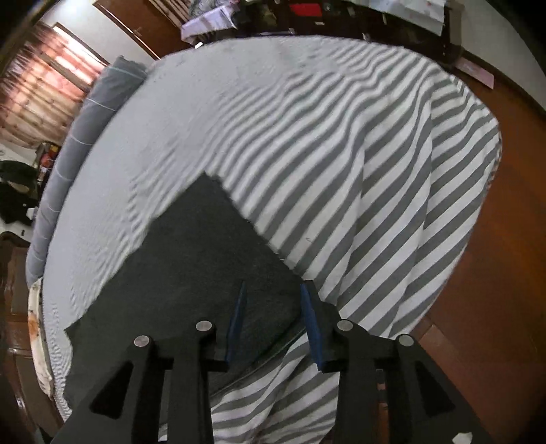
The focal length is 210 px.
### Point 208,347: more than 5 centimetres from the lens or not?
yes

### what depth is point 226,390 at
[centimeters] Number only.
13.2

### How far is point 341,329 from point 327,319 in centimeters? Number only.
1.1

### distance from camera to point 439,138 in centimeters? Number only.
12.1

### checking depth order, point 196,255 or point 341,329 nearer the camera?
point 341,329

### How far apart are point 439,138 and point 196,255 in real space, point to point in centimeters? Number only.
22.9

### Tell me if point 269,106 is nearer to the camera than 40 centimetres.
yes

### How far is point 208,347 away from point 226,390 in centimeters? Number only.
10.3

